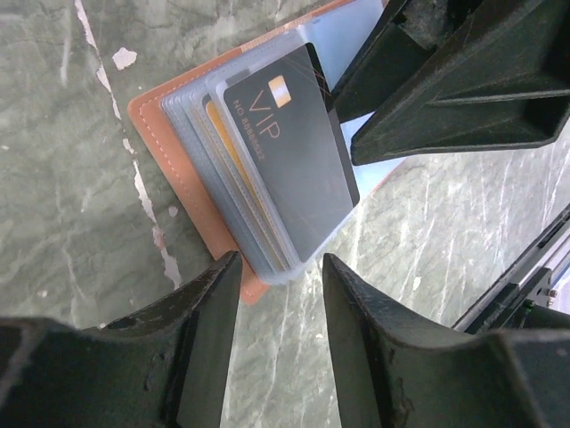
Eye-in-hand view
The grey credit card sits 0.144 m from the camera.
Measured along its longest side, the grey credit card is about 0.083 m.
